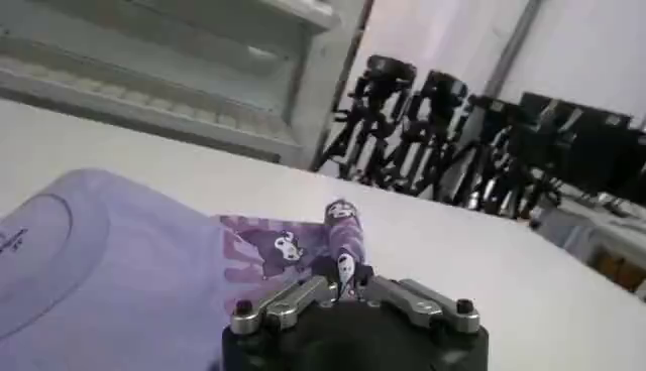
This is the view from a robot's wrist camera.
Measured point to point, the surface at x=128, y=335 and the surface at x=68, y=96 are 80.2 cm apart.
Relative to the camera, the surface at x=398, y=263 is deeper than the surface at x=119, y=258 by 14.1 cm.
In this image, the depth of the surface at x=70, y=125 is roughly 42.2 cm.
The real-world distance between the surface at x=70, y=125 and the surface at x=119, y=258 is approximately 28.6 cm.
Measured from the camera, the surface at x=289, y=263 is 29.0 cm away.
From the lens, the surface at x=435, y=140 is about 129.2 cm away.
Measured from the camera, the surface at x=68, y=96 is 75.9 cm away.
The estimated depth of the surface at x=128, y=335 from the camera is 18.8 cm.
